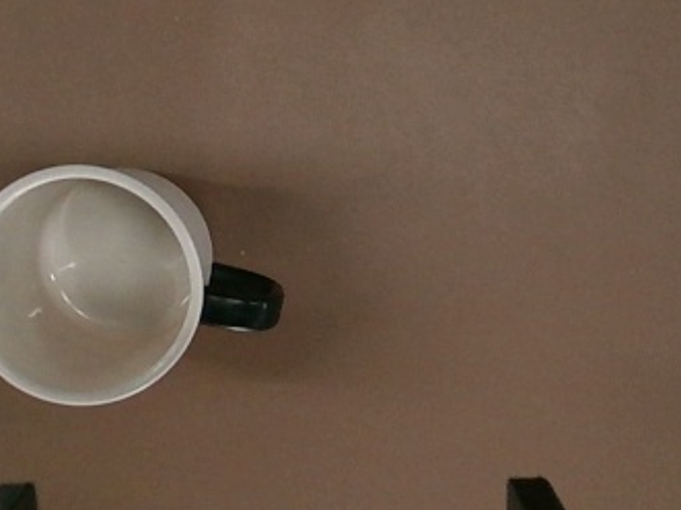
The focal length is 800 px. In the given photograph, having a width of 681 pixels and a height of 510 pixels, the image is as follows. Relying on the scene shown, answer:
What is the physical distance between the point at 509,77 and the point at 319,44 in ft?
0.310

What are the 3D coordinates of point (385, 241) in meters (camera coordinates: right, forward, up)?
(0.022, 0.398, 0.007)

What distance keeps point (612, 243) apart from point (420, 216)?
98 mm

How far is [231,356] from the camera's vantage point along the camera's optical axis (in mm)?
404

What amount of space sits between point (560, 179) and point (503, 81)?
0.188 feet

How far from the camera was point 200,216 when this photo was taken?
37.6cm

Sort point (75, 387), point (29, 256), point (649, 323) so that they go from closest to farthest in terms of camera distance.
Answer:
point (75, 387) → point (29, 256) → point (649, 323)

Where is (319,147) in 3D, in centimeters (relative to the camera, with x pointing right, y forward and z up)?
(-1.0, 39.0, 5.4)

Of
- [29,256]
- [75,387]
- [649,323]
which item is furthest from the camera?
[649,323]

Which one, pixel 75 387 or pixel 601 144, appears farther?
pixel 601 144

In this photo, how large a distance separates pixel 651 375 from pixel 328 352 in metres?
0.166

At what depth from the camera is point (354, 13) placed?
1.250 ft

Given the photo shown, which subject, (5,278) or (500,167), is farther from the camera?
(500,167)

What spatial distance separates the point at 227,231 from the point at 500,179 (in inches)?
5.44

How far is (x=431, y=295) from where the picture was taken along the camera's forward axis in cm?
40.3

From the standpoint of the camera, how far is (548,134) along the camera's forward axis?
39.4cm

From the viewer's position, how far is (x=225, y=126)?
386 millimetres

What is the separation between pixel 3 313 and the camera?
0.338 m

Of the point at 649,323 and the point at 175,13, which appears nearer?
the point at 175,13

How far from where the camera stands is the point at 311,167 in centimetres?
39.1

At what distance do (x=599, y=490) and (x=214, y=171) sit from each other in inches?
10.09

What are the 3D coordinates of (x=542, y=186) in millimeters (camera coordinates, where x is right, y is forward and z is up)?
(100, 397, 35)

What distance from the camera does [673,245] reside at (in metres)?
0.405
